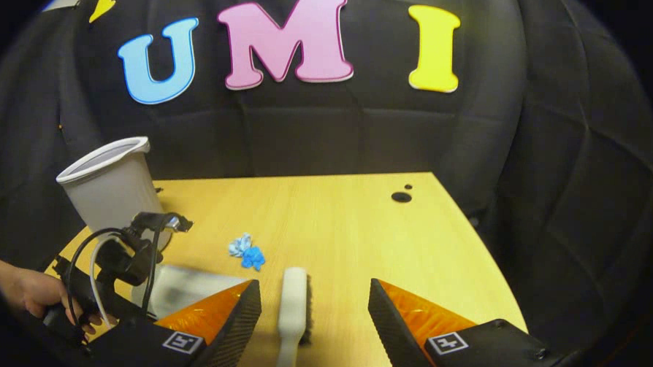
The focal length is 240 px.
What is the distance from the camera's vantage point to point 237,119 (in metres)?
0.599

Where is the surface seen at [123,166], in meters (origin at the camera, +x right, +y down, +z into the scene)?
(-0.355, -0.035, 0.291)

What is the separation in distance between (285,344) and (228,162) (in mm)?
611

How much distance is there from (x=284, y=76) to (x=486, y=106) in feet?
2.045

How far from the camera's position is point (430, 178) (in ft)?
2.281

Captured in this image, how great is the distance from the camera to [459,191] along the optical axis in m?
0.768

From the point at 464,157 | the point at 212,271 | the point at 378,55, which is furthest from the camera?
the point at 464,157

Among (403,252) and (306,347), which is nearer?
(306,347)

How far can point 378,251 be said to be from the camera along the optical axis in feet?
1.379

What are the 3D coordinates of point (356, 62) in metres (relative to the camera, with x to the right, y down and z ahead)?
(0.082, -0.350, 0.516)

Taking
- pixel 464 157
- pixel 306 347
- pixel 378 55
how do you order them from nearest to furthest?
pixel 306 347 < pixel 378 55 < pixel 464 157

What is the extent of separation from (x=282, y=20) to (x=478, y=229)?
1.147 m

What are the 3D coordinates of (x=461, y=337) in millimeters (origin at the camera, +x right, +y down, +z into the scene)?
(55, 69, 60)

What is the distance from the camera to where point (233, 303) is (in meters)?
0.104

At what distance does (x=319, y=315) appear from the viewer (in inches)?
11.51

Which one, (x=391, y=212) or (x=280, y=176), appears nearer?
(x=391, y=212)

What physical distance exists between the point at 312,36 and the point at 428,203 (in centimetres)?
56.5

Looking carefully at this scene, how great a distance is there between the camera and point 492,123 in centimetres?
60.8

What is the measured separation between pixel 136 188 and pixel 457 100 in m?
0.839

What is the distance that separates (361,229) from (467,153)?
50.1cm

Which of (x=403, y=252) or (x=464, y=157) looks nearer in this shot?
(x=403, y=252)

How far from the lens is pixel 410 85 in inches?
21.79

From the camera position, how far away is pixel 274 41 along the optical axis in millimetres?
473
